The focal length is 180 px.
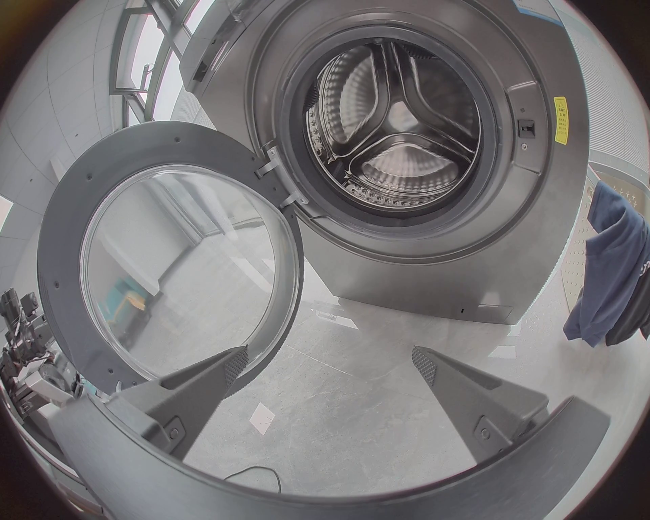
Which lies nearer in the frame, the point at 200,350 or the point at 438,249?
the point at 438,249

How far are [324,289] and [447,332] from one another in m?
0.486

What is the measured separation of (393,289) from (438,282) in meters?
0.122

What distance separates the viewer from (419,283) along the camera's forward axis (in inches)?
14.57

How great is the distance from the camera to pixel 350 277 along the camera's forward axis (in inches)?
19.43

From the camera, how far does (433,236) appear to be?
0.853ft

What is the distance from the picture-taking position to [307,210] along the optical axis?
34.0 cm

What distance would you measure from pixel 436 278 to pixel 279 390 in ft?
1.891

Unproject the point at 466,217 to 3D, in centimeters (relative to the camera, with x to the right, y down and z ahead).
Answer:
(20.2, -6.0, 20.9)

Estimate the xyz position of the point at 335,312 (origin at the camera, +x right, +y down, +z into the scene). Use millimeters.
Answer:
(36, 195, 633)

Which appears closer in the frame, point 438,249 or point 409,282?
point 438,249

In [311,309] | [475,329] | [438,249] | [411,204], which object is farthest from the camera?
[311,309]

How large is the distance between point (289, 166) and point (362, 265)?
0.270m

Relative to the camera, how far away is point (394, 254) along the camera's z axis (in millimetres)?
341

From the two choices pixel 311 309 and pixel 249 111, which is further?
pixel 311 309

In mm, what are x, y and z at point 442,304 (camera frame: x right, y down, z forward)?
(291, 112, 385)

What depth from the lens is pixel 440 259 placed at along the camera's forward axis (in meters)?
0.291

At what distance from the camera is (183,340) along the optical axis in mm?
942

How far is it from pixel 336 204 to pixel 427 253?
0.201m

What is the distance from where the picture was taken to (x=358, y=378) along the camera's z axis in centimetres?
43.2

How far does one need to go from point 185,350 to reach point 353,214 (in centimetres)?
127.1

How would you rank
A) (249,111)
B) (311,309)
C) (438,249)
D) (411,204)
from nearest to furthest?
1. (249,111)
2. (438,249)
3. (411,204)
4. (311,309)

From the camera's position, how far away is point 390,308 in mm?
521
